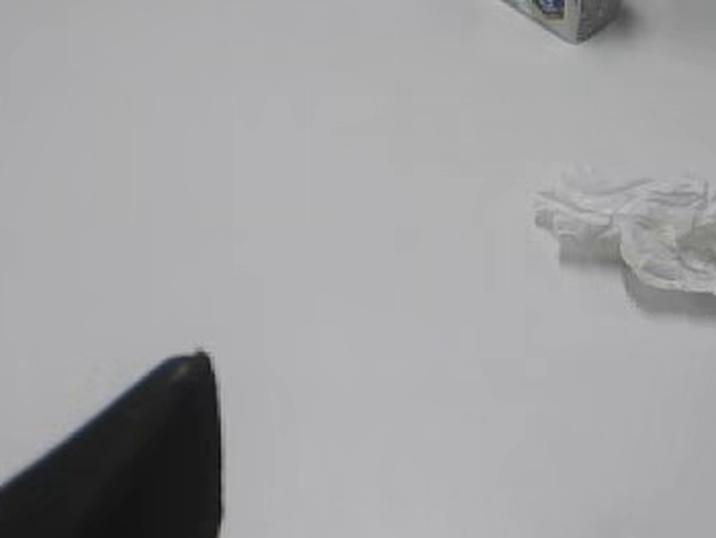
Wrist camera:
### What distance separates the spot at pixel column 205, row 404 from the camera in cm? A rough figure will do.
12

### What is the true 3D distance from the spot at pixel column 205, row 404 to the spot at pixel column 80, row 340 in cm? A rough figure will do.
33

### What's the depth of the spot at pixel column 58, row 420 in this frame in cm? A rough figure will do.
41

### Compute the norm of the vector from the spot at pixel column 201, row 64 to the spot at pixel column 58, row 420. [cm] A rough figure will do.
21

